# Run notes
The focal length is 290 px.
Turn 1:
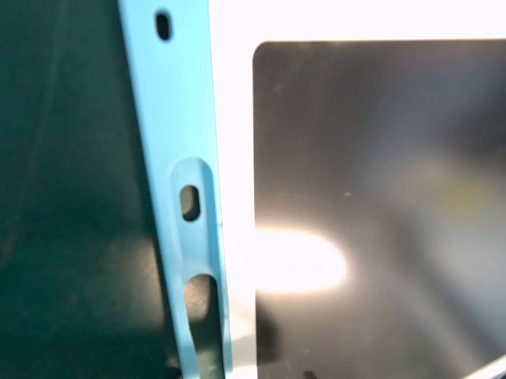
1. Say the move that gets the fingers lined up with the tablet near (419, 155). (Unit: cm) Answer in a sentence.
For a straight-on approach to the tablet near (419, 155), shift the end effector 5.9 centimetres right and 5.8 centimetres up.
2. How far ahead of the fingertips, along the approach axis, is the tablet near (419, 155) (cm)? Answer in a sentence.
The forward offset of the tablet near (419, 155) from the gripper's fingertips along the tool axis is 3.3 centimetres.
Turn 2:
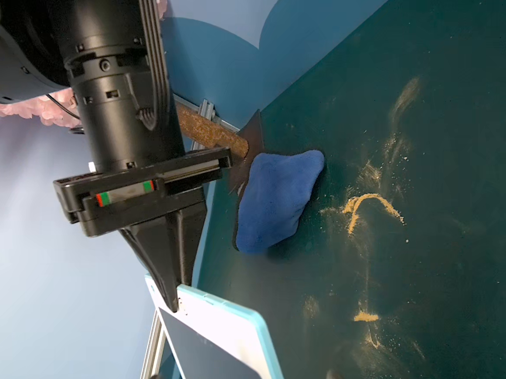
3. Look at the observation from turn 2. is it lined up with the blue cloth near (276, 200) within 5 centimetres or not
No
